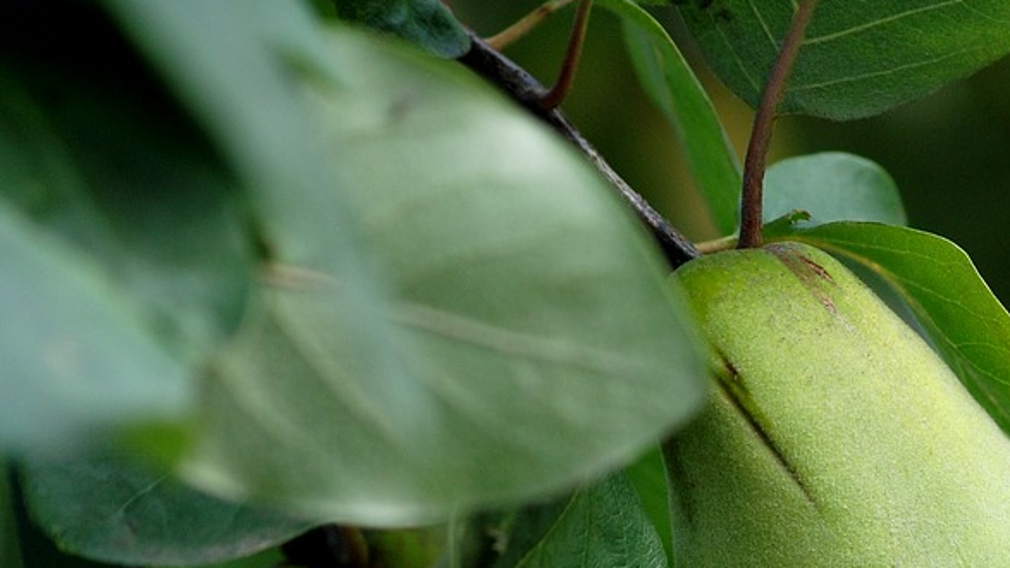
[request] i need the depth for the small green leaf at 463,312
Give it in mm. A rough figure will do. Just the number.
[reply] 330
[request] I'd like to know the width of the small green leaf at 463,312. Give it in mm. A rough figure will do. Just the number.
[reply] 47
